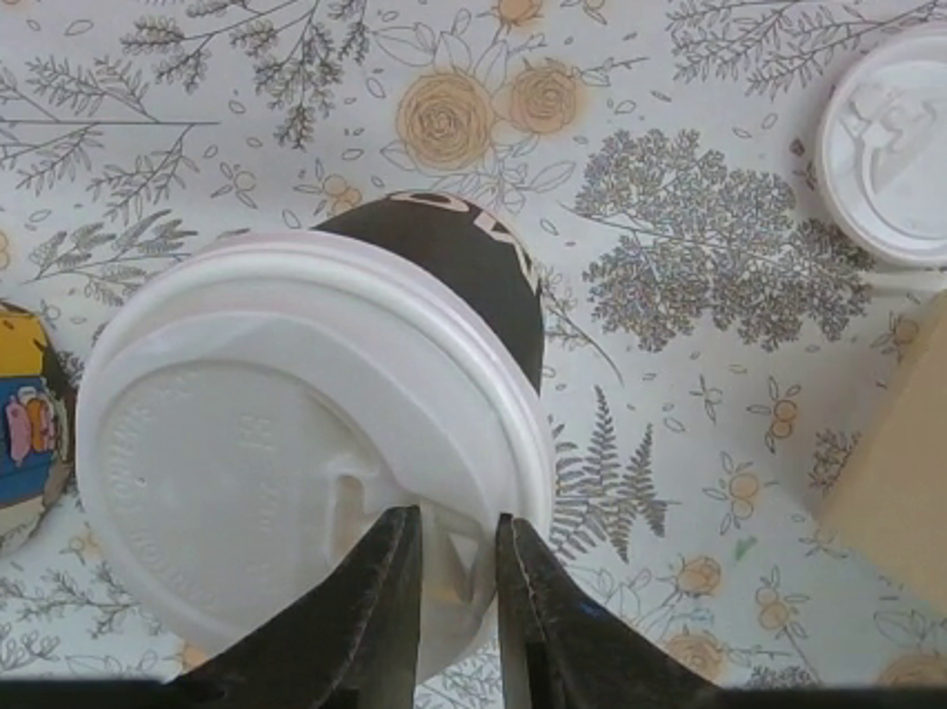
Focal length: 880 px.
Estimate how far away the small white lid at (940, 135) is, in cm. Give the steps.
Physical size: about 9.7 cm
Edges: (940, 25), (940, 265)
Size in pixels = 265 - 25 = 240 px
Depth = focal length * physical size / size in pixels = 880 * 9.7 / 240 = 35.6 cm
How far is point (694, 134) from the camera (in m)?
0.356
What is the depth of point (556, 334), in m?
0.366
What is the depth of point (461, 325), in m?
0.140
